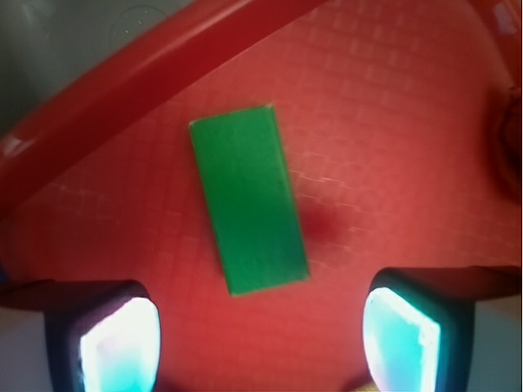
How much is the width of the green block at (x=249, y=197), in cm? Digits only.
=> 2.8
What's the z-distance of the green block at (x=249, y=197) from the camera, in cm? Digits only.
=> 9.0
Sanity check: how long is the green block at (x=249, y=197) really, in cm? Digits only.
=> 6.1
